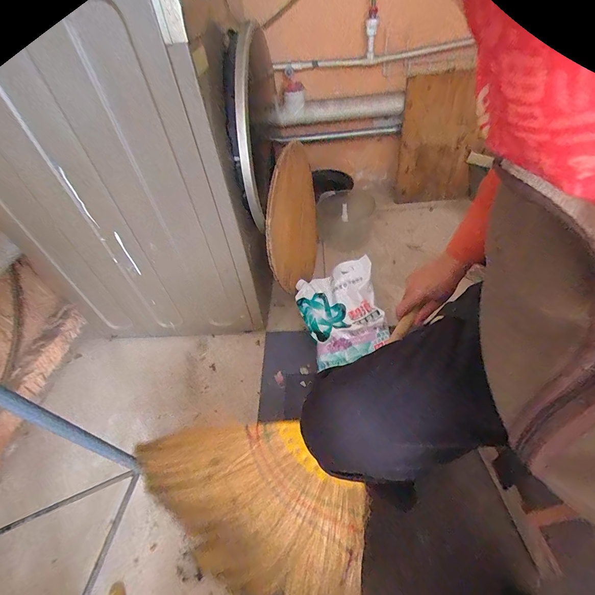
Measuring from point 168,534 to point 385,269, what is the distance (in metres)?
0.97

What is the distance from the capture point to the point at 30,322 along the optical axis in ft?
3.10

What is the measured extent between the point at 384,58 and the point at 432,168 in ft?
1.43

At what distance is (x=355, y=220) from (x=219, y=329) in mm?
722

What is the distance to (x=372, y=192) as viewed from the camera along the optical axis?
1383 mm

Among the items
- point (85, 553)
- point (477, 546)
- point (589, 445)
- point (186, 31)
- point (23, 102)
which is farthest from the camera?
point (85, 553)

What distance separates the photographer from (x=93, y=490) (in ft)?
1.98

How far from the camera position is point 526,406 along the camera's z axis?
24.0cm

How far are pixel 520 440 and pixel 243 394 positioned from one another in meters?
0.69

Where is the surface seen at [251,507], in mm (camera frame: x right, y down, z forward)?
(-73, 334, 497)

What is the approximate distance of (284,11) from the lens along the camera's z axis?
38.30 inches

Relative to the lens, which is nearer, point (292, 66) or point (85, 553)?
point (85, 553)

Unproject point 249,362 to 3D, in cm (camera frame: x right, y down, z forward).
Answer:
(-13.9, 18.7, 90.3)

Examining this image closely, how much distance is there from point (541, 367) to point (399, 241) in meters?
1.07

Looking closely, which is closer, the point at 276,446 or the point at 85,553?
the point at 276,446

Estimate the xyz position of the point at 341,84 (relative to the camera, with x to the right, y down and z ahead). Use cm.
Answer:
(16.3, -78.8, 116.0)

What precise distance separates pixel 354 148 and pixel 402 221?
36.6 centimetres

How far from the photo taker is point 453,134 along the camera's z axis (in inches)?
47.46

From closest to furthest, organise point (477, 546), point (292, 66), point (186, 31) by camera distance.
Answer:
point (186, 31), point (477, 546), point (292, 66)

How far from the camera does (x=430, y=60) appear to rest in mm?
1114

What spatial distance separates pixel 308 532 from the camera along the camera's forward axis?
0.47 meters

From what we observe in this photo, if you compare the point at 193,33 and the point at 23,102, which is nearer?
the point at 23,102

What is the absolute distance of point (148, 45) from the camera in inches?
19.86
